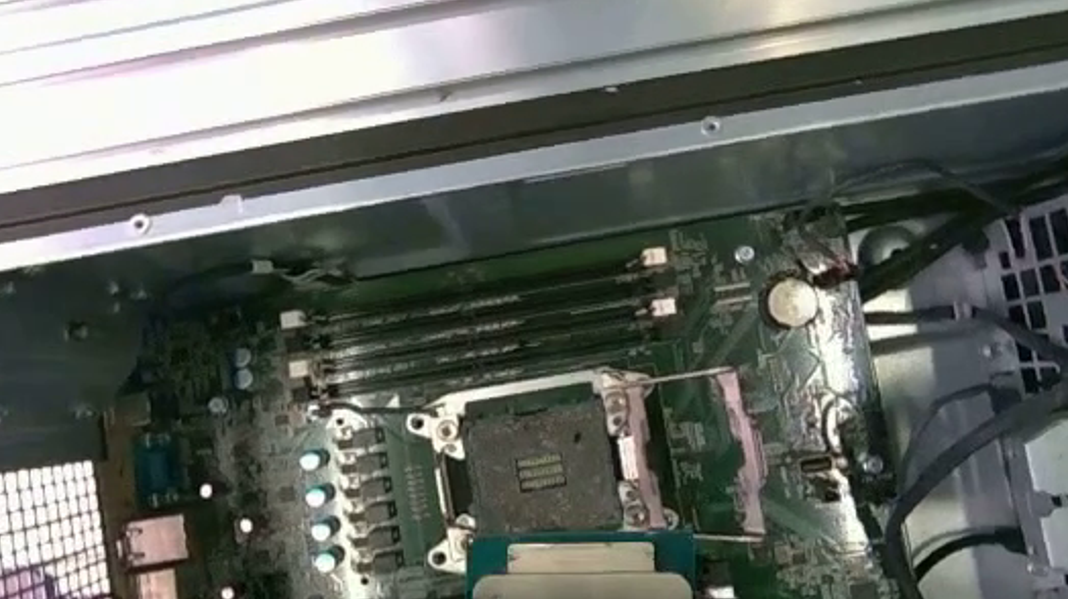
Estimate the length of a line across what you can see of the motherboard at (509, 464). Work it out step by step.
Physical span ≈ 30.7 cm
Edges: (135, 464), (889, 464)
Span in the image = 889 - 135 = 754 px
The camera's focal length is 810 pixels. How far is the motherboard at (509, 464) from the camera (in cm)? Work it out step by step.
Depth = focal length * physical span / span in the image = 810 * 30.7 / 754 = 33.0 cm
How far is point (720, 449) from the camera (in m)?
0.33
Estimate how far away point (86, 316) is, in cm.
26.2
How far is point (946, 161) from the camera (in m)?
0.31
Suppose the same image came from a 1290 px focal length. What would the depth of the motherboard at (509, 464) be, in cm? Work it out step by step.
Depth = focal length * physical span / span in the image = 1290 * 30.7 / 754 = 52.5 cm
